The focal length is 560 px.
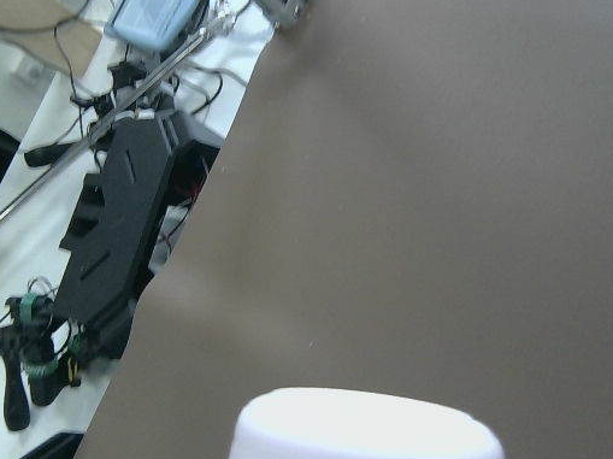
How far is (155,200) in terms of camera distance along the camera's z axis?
613 mm

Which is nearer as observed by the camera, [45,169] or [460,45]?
[460,45]

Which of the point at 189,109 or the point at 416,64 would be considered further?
the point at 189,109

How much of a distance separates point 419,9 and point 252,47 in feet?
0.81

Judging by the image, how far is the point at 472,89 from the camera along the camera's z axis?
490 millimetres

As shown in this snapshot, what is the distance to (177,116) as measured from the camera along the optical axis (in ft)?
2.11

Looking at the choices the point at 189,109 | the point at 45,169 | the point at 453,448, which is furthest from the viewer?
the point at 45,169

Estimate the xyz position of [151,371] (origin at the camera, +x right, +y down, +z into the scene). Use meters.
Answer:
(-0.157, 0.143, 0.566)

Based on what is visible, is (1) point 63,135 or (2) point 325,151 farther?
(1) point 63,135

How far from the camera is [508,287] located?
403 millimetres

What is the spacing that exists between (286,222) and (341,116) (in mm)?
122

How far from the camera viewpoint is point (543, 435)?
35.3 cm

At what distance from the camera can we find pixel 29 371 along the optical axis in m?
0.63

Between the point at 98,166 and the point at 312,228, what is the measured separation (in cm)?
45.2

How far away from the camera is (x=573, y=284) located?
0.38 meters

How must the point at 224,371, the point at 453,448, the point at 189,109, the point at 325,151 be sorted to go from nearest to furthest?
the point at 453,448, the point at 224,371, the point at 325,151, the point at 189,109

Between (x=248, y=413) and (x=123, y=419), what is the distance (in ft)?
1.66

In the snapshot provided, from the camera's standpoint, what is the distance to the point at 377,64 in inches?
22.27

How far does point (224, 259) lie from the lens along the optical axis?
577 millimetres

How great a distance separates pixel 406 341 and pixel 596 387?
0.13 m

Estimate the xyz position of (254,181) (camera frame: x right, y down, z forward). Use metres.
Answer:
(-0.056, -0.052, 0.603)

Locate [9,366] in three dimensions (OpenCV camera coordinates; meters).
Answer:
(-0.354, 0.164, 0.666)

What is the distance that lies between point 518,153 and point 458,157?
0.05 metres
